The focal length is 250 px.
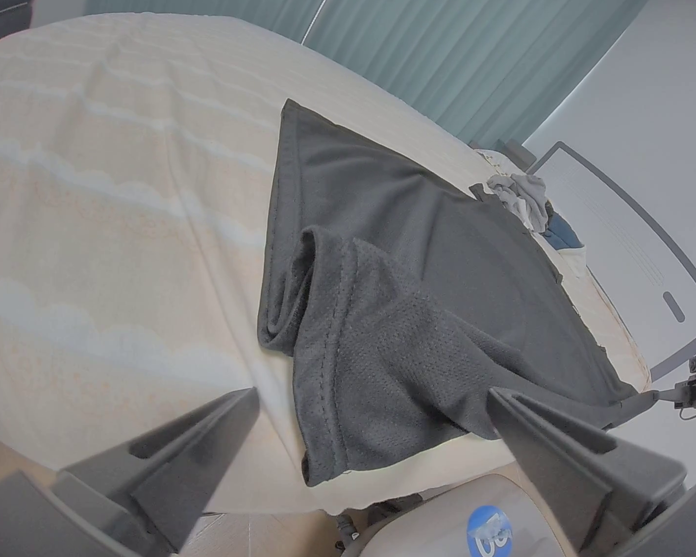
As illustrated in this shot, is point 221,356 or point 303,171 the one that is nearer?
point 221,356

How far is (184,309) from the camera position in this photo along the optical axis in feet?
0.31

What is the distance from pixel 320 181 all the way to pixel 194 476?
0.19 meters

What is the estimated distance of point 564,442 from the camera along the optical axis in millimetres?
46

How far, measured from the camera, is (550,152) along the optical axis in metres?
1.32

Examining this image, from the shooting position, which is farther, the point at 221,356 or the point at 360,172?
the point at 360,172

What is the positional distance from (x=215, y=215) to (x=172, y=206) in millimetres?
24

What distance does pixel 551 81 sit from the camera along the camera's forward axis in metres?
1.21

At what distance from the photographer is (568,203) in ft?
3.75

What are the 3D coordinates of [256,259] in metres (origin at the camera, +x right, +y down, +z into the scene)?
(-0.047, -0.010, 0.128)

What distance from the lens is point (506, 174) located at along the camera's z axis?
1148 millimetres

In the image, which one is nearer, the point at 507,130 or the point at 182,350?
the point at 182,350

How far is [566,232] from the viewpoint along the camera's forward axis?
0.71m

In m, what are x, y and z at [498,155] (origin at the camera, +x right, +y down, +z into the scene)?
(0.885, -0.735, 1.258)

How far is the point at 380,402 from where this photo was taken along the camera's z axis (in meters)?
0.10

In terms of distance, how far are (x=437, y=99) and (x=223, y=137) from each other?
1.77 metres

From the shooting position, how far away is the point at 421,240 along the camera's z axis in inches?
8.42

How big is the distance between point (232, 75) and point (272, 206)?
0.896 feet

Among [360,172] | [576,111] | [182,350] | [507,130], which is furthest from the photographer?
[507,130]

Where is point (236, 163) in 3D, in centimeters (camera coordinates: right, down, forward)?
(-8.2, -8.2, 16.6)

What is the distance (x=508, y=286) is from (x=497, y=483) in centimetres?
31.5

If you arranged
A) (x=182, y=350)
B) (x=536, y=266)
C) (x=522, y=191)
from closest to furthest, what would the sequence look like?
1. (x=182, y=350)
2. (x=536, y=266)
3. (x=522, y=191)

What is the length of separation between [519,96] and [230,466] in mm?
2289
